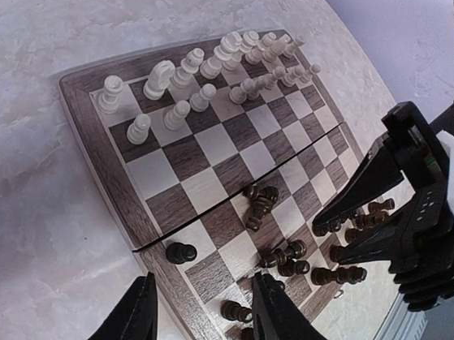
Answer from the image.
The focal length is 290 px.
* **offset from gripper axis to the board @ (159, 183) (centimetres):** 3 left / 3 down
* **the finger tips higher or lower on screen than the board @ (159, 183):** lower
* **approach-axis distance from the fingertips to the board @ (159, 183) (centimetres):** 11
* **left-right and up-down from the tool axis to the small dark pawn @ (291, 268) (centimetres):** 7 right / 10 down
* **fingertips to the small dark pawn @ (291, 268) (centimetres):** 15
